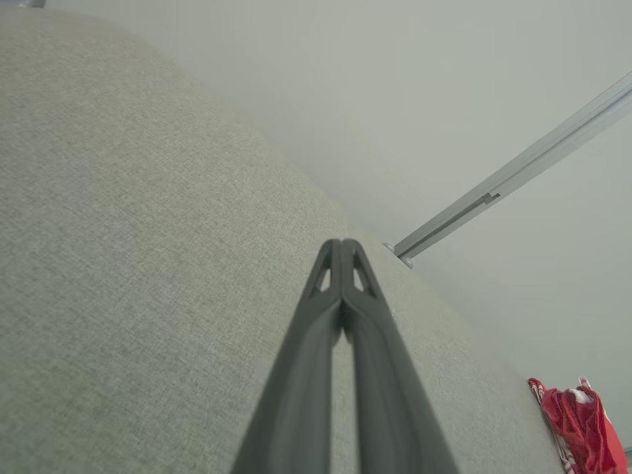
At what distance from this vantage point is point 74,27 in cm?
32.0

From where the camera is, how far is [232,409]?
0.630ft

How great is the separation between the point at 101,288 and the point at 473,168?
0.669 meters

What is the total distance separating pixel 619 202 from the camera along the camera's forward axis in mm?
611

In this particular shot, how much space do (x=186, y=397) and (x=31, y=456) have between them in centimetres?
6.5

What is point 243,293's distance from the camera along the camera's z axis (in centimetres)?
24.2

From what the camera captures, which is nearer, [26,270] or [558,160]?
[26,270]

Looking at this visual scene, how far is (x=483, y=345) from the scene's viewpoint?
47.7 centimetres

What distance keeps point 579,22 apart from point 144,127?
0.682 meters

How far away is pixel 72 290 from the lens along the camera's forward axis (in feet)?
0.583

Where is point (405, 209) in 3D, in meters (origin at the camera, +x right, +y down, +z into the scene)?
(0.211, -0.066, 0.734)

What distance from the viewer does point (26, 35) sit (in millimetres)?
270

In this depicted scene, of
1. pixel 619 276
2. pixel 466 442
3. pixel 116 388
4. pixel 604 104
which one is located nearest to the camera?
pixel 116 388

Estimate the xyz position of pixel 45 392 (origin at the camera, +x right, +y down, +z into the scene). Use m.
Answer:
(-0.119, 0.068, 0.150)

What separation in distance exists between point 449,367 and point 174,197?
336 mm

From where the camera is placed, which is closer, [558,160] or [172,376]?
[172,376]

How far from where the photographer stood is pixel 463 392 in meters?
0.351

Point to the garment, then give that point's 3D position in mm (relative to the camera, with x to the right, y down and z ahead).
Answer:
[580,424], at (385, 277, 426)
